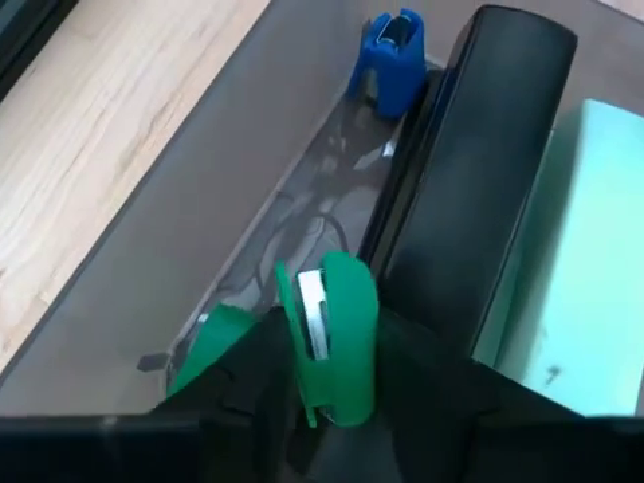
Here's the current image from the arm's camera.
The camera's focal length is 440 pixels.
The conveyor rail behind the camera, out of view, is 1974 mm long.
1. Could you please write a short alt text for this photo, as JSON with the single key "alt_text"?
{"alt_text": "A dark gripper at a green staple remover in a grey bin, beside long black and pale mint objects, with a small blue item in the corner"}
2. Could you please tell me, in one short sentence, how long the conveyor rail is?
The conveyor rail is 1974 mm long.
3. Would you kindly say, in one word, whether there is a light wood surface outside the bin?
Yes
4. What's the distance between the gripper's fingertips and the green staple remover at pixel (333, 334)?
1.6 centimeters.
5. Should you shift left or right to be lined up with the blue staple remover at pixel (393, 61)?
Right.
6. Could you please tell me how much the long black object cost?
Sorry, the photo can't show that.
